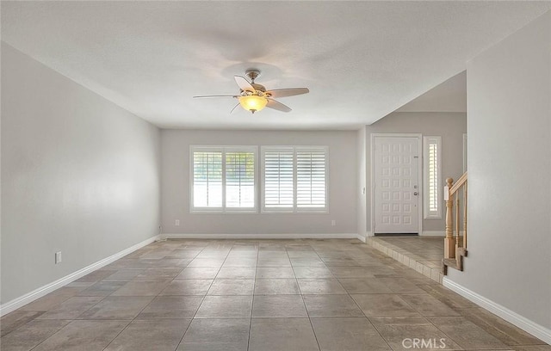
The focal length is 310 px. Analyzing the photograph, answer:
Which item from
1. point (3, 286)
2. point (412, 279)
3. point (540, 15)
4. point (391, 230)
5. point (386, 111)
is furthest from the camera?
point (391, 230)

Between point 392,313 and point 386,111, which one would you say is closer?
point 392,313

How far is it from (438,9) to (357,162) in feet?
16.2

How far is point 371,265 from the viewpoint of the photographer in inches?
181

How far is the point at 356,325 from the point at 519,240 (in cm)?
154

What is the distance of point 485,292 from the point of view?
2.95 meters

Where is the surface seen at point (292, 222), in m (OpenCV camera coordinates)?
(0.39, 1.08, 7.03)

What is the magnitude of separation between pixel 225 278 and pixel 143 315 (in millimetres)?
1255

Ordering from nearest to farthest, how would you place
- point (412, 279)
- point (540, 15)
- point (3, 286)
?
1. point (540, 15)
2. point (3, 286)
3. point (412, 279)

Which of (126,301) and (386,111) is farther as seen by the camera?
(386,111)

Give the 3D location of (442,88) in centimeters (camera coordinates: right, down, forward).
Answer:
(259, -135, 473)

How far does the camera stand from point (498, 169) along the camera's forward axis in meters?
2.82

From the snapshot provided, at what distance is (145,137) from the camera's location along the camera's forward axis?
6.11m

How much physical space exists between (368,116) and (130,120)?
4.32m

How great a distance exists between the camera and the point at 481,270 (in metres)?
3.01

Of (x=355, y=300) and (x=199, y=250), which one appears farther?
(x=199, y=250)

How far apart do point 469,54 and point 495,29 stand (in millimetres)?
478

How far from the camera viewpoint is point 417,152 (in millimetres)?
6465

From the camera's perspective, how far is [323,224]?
7039 millimetres

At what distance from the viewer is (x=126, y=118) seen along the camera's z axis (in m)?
5.33

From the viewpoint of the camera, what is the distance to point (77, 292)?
3.47 metres

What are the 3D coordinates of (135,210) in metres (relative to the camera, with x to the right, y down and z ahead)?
(-2.60, 0.65, 5.68)

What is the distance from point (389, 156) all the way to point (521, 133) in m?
3.92
